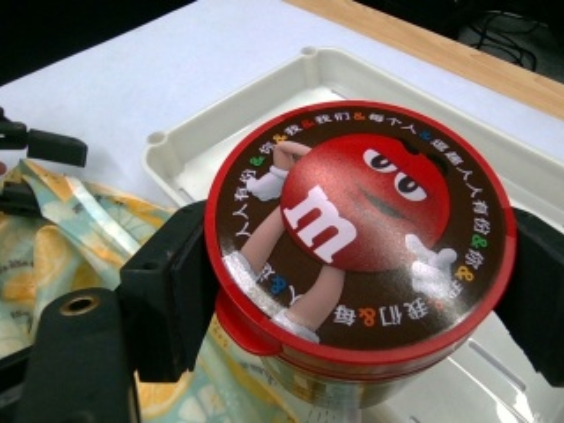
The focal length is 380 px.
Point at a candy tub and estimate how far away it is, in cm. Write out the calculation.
Pixel: (358, 238)
Edges: (241, 142), (461, 343)
Span in the image = sqrt((461 - 241)^2 + (343 - 142)^2) = 298 px
Real span ≈ 6.5 cm
Depth = focal length * real span / span in the image = 380 * 6.5 / 298 = 8.3 cm
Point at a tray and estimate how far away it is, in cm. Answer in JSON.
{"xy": [561, 203], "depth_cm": 27.1}
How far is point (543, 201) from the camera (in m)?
0.280
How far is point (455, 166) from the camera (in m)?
0.090
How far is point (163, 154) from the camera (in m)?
0.297
